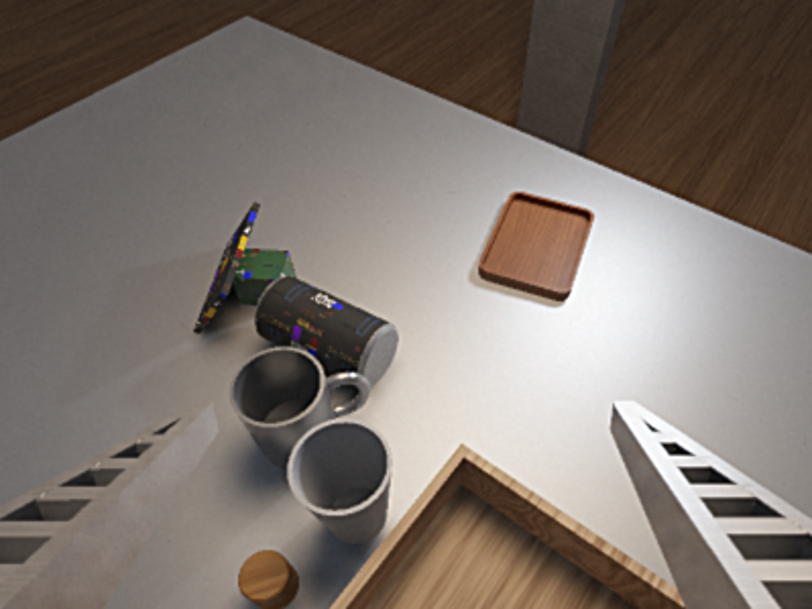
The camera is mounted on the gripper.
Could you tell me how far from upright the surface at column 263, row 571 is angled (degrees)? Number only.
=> 90
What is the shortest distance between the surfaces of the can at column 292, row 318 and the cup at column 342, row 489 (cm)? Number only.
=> 7.9
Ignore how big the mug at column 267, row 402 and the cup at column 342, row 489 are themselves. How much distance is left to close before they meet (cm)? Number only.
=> 2.5
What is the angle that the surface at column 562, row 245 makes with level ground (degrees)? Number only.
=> 0
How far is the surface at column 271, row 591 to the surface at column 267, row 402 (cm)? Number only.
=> 16.5
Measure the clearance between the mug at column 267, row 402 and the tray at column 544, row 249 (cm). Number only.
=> 19.9
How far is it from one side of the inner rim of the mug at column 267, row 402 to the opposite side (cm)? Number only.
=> 6.7
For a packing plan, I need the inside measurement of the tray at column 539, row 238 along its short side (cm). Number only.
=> 9.7
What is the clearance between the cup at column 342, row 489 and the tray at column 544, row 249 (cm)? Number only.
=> 25.8
